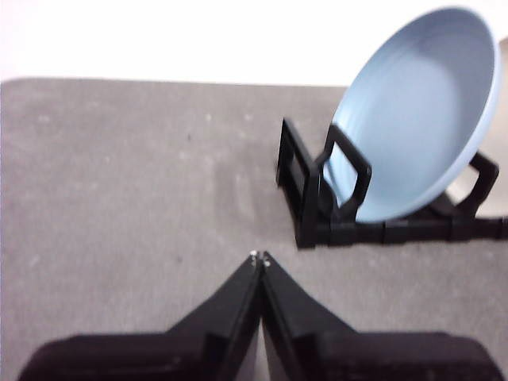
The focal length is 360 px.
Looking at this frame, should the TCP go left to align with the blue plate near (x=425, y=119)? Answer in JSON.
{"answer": false}

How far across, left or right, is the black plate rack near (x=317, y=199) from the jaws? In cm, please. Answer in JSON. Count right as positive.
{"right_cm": 4.9}

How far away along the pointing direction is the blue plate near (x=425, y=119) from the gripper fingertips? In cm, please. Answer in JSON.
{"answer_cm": 21.2}

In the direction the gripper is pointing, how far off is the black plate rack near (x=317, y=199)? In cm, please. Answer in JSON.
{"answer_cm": 16.5}

